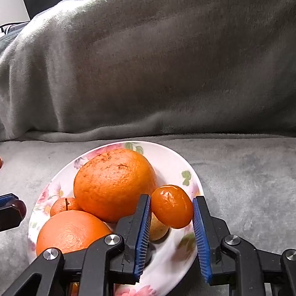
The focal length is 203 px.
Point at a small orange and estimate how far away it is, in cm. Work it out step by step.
Position in the image: (171, 205)
Endpoints: (155, 189), (189, 223)
Span in the image = sqrt((189 - 155)^2 + (223 - 189)^2) = 48 px
Physical span: about 2.8 cm
Depth = focal length * physical span / span in the image = 203 * 2.8 / 48 = 11.8 cm
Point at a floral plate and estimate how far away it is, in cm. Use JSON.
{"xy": [168, 152], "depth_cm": 19.8}
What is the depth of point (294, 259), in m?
0.062
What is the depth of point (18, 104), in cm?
27.8
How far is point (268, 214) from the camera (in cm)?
15.7
